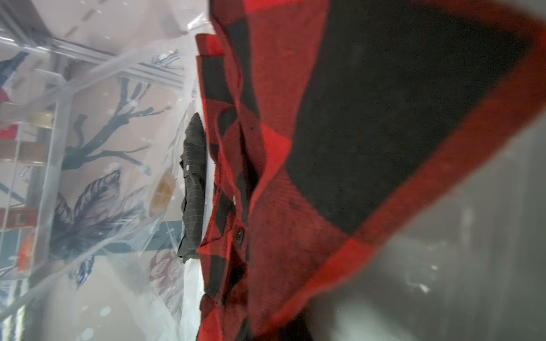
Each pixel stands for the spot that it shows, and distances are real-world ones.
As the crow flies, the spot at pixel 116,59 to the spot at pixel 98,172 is 31.9 cm.
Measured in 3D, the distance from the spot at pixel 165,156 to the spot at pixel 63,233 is 31.9 cm.
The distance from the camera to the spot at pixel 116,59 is 57.6 cm.
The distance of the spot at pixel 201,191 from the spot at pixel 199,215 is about 4.7 cm.
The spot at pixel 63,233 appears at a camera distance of 52.3 cm.
